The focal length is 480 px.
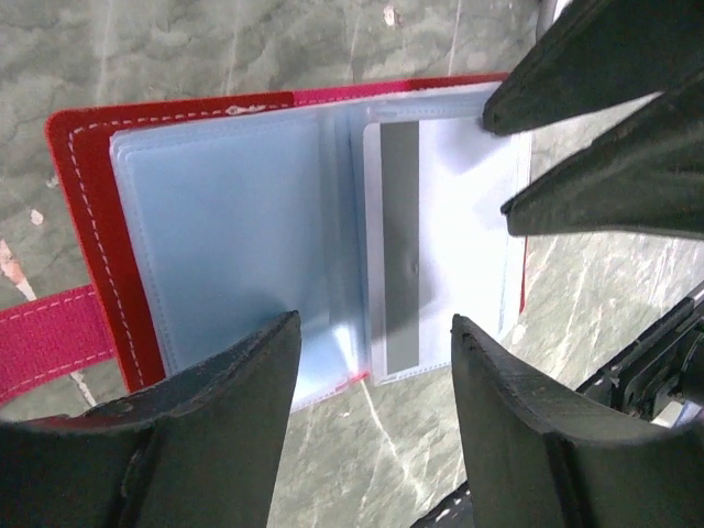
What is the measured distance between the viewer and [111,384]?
135 mm

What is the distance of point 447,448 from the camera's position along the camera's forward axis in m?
0.230

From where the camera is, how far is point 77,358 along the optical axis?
0.417 ft

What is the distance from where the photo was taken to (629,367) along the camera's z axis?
32.0cm

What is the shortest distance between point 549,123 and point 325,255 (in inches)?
3.13

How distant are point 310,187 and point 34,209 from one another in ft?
0.217

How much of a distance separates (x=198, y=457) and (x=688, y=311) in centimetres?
40.1

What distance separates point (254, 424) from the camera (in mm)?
106

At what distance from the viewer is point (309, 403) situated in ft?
0.551

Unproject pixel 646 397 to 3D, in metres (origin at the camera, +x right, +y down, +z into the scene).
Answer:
(0.220, 0.100, 0.335)

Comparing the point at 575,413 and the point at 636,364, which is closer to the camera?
the point at 575,413

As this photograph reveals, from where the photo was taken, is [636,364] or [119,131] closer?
[119,131]

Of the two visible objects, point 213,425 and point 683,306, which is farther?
point 683,306

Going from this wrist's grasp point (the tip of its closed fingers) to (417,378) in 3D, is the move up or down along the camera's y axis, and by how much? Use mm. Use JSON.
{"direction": "down", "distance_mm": 31}

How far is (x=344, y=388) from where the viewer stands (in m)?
0.179

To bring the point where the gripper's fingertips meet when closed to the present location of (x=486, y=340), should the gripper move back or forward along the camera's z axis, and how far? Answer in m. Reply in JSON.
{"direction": "back", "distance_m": 0.035}

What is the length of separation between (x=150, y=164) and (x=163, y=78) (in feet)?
0.078

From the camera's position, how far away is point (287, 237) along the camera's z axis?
0.458 ft

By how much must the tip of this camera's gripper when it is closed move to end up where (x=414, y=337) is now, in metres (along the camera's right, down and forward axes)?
(0.015, 0.007, 0.015)

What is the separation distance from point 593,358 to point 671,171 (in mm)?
226

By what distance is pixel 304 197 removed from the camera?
0.455 ft

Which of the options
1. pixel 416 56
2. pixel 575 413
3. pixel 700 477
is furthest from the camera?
pixel 416 56

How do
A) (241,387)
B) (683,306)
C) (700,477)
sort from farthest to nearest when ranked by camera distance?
(683,306)
(241,387)
(700,477)

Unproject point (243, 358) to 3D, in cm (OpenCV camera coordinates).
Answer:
(-2.3, 2.0, 10.5)

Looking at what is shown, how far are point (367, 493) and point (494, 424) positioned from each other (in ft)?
0.473

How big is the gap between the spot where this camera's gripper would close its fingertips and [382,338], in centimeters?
1.3

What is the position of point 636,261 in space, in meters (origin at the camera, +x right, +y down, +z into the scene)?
(0.181, -0.002, 0.286)
